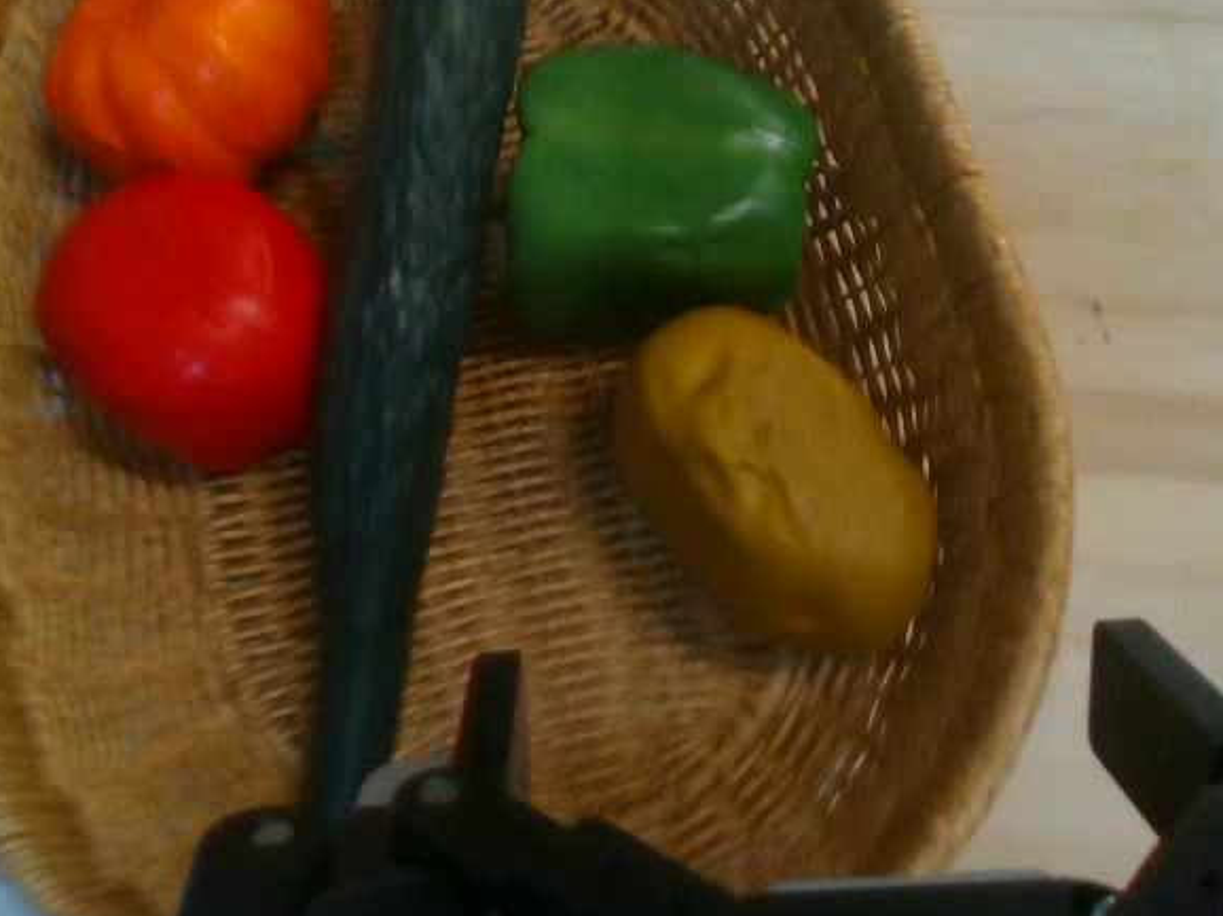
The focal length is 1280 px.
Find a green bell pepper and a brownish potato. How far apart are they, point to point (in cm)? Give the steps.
Green bell pepper: at (663, 178), depth ≈ 31.6 cm
Brownish potato: at (777, 477), depth ≈ 29.6 cm
Difference in the image plane ≈ 7.8 cm
Depth difference = 31.6 − 29.6 = 2.0 cm
Straight-line distance = √(difference in the image plane² + depth difference²) = √(7.8² + 2.0²) = 8.1 cm
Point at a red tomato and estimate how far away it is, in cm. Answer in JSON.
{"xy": [183, 316], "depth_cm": 32.1}
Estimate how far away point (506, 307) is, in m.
0.376
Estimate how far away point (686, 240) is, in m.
0.316
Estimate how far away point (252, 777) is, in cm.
33.9
